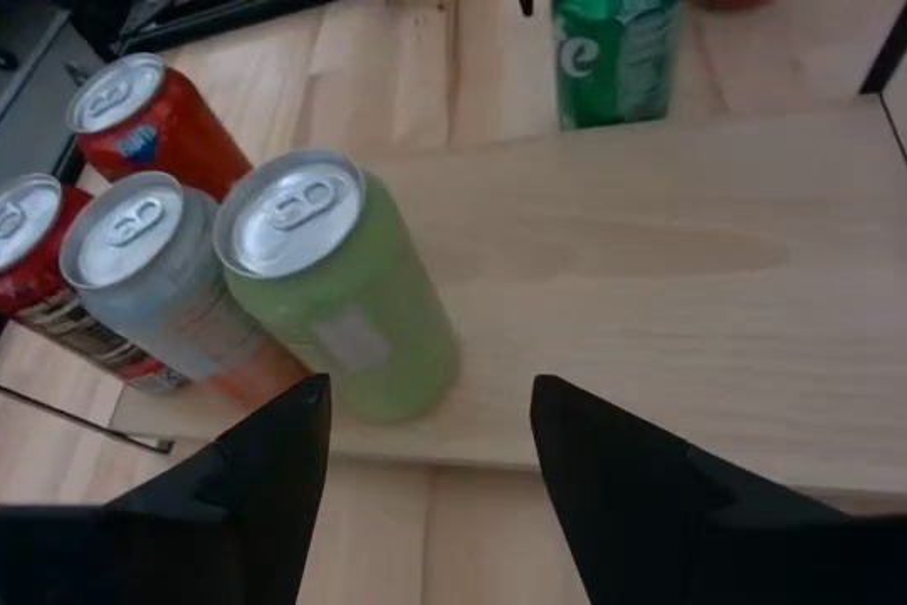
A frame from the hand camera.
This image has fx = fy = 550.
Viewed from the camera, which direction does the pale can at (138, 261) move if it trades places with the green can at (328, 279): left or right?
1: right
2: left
1: right
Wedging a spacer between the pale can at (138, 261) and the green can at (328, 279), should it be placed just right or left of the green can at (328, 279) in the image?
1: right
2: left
2: left
